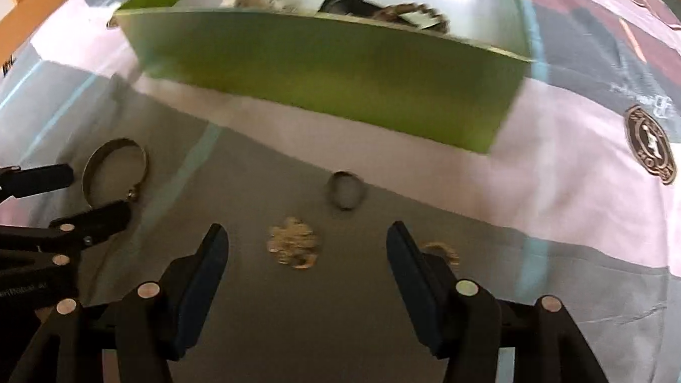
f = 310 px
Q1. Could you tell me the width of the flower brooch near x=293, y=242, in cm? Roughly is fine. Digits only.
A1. 3

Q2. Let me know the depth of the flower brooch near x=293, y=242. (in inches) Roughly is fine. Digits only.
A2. 6

